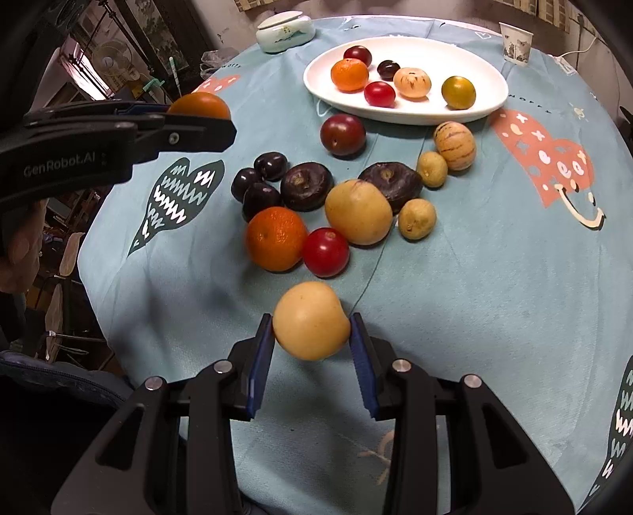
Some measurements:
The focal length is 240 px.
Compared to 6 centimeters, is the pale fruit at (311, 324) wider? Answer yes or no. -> no
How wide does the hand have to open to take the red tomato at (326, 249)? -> around 3.0 centimeters
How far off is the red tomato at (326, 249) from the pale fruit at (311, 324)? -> around 5.7 centimeters
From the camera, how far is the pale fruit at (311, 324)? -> around 10.3 centimeters
